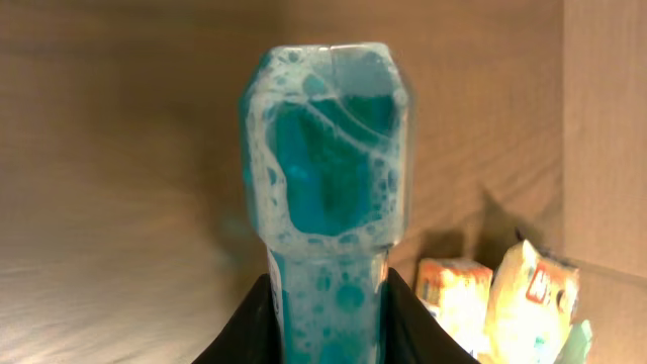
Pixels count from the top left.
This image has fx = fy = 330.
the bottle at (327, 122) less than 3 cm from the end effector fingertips no
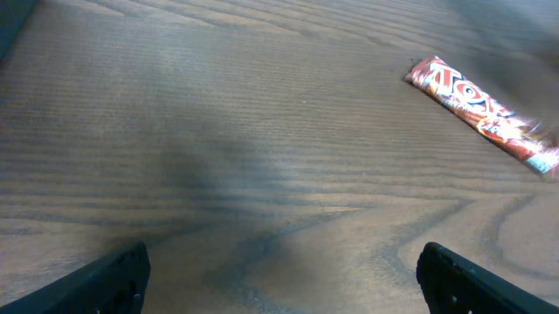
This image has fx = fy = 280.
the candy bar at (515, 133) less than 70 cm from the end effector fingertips yes
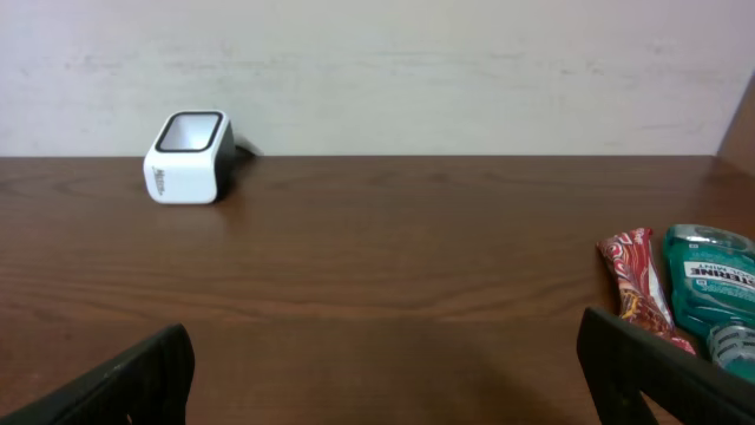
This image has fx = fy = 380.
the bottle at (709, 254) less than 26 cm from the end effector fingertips no
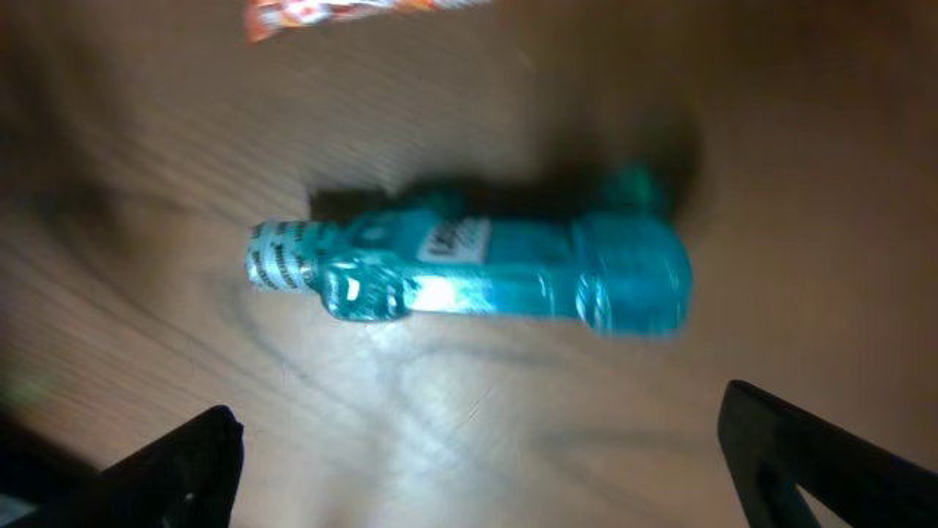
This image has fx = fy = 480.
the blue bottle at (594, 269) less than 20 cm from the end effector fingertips yes
